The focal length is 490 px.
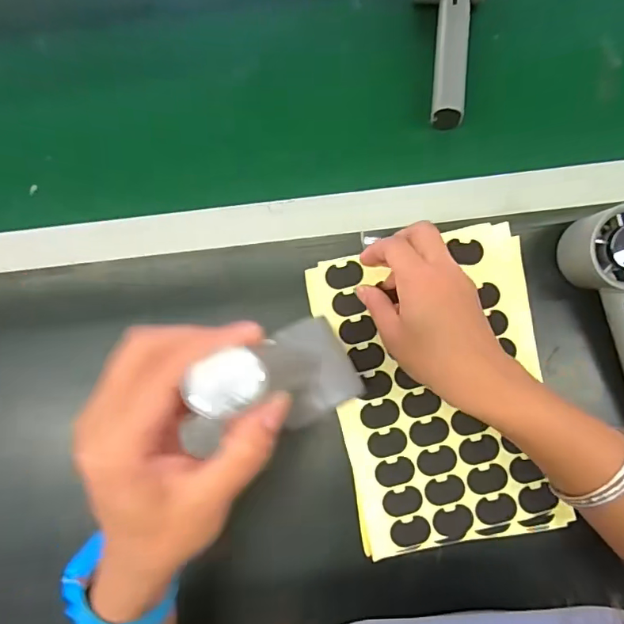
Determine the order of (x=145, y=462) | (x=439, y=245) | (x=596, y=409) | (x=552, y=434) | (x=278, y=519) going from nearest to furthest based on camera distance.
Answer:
(x=145, y=462) < (x=552, y=434) < (x=439, y=245) < (x=596, y=409) < (x=278, y=519)

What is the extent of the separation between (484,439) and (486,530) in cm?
6.6

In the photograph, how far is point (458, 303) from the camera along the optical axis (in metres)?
0.301

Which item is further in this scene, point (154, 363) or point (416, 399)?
point (416, 399)

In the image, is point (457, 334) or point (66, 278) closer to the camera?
point (457, 334)

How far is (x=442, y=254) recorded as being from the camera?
31.9 cm

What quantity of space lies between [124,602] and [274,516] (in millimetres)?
194

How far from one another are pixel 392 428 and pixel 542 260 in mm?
178

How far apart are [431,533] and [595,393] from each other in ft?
0.546

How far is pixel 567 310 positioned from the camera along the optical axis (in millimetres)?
377

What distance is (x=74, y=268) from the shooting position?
411 millimetres

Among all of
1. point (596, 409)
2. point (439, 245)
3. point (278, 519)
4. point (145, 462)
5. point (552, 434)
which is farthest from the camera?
point (278, 519)

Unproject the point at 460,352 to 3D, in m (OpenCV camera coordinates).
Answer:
(0.091, 0.025, 0.294)

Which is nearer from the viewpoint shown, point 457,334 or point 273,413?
point 273,413

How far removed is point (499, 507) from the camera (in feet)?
1.138

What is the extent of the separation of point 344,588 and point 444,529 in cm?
10.3

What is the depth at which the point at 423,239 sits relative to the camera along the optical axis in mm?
330

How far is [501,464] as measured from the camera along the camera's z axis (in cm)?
35.2

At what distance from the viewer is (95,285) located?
422 mm

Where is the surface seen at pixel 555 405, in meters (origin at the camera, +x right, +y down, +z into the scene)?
(0.154, 0.059, 0.299)

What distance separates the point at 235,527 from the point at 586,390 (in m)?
0.306

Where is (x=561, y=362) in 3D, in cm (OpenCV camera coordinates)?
(19.4, 4.0, 37.0)

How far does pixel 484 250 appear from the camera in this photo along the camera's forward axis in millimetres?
375
